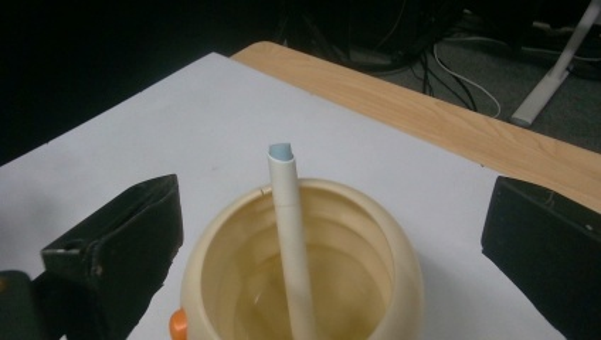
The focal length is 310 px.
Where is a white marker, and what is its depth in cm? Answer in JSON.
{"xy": [282, 165], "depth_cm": 13.7}
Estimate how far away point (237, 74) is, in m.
0.42
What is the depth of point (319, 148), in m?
0.31
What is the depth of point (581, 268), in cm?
6.4
